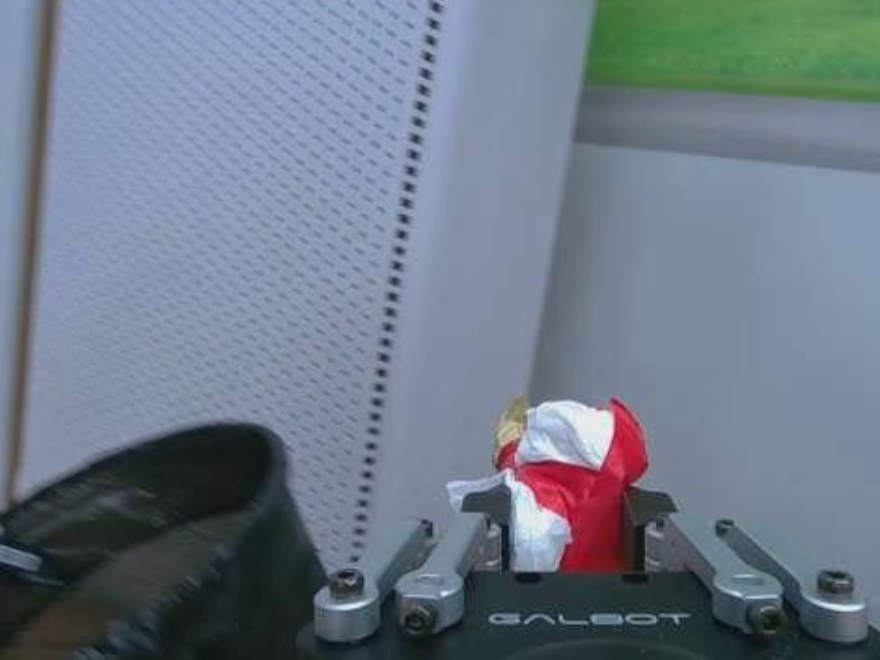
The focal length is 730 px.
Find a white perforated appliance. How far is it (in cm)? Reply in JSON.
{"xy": [316, 84], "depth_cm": 65.3}
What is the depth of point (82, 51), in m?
0.801
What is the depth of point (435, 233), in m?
0.636
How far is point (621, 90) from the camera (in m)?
1.045
